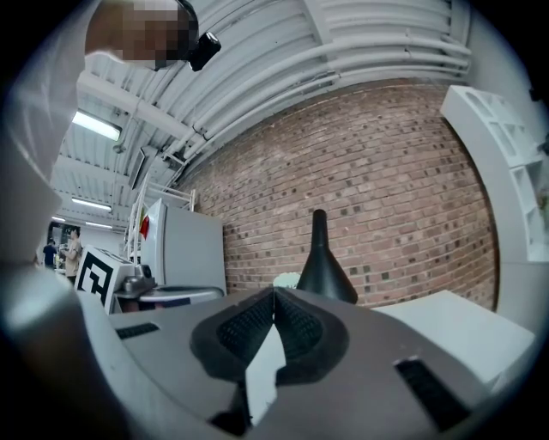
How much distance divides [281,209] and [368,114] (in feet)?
3.369

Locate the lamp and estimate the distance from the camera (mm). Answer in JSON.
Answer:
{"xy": [322, 262], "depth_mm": 264}

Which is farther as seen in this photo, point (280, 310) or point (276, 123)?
point (276, 123)

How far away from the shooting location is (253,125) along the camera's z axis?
1257 millimetres

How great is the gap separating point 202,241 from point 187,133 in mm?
1246

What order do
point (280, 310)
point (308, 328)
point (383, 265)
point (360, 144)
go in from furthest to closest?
point (360, 144) > point (383, 265) > point (280, 310) > point (308, 328)

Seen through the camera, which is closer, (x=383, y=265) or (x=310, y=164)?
(x=383, y=265)

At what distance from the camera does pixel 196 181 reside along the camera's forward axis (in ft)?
5.189

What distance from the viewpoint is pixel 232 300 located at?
0.265 ft

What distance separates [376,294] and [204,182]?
193.4 cm

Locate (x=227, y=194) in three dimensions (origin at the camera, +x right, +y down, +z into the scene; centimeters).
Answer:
(-47.3, -25.0, 121.5)

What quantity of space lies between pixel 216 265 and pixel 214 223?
1.103 ft

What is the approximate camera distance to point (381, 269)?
0.576 metres

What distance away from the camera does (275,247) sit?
0.892m

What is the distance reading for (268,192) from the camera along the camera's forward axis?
0.999 m

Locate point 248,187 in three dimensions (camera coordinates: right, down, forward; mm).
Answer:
(-241, -284, 1103)

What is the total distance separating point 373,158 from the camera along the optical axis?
26.57 inches

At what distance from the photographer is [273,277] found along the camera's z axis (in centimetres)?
86.3
